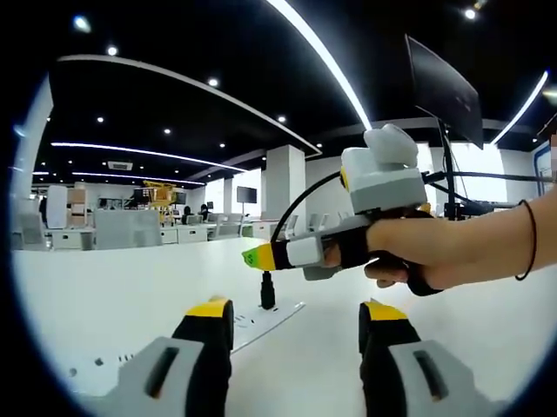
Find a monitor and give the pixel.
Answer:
(444, 90)

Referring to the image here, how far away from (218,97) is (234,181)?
3896mm

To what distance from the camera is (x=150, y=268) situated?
0.297 m

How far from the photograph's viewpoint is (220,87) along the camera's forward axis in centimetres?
227.0

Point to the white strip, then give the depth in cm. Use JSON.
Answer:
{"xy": [252, 320], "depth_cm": 17.2}

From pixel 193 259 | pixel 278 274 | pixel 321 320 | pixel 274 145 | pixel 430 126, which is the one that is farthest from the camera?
pixel 274 145

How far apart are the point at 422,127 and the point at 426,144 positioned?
0.922 m

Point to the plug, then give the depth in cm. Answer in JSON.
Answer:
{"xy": [267, 292], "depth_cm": 19.3}

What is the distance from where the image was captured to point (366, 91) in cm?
238.3

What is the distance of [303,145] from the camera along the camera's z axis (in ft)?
15.554

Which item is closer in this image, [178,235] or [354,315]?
[354,315]

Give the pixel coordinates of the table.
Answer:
(104, 291)

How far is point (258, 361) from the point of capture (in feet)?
0.350

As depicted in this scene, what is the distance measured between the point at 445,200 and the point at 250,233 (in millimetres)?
4315

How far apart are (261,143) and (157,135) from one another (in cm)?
284.0

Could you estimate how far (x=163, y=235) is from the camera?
160.6 centimetres

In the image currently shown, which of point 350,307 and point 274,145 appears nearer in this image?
point 350,307

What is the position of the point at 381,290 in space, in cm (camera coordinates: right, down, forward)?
(13.2, 11.4, 23.4)

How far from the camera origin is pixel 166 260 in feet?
1.262

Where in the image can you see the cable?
[292, 208]

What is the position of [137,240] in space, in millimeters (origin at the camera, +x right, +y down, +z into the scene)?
(-940, 156, 796)

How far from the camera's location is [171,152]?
4301 millimetres
